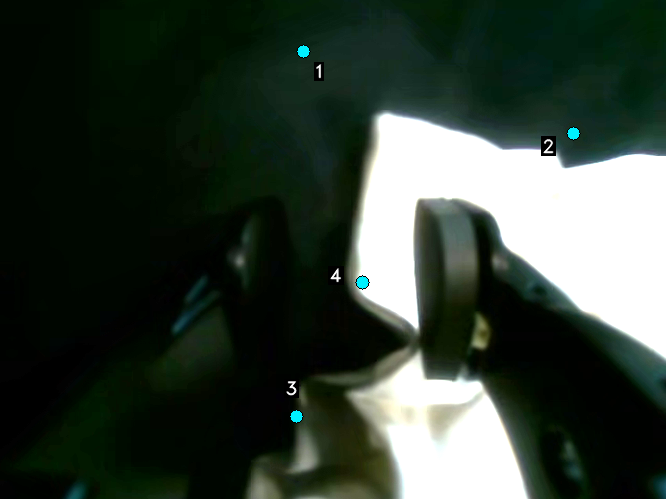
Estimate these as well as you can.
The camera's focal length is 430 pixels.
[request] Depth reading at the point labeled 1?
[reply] 14.0 cm
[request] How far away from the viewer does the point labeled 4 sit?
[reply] 13.3 cm
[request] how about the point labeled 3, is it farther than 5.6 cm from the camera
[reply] Yes
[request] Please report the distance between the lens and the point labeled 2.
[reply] 16.5 cm
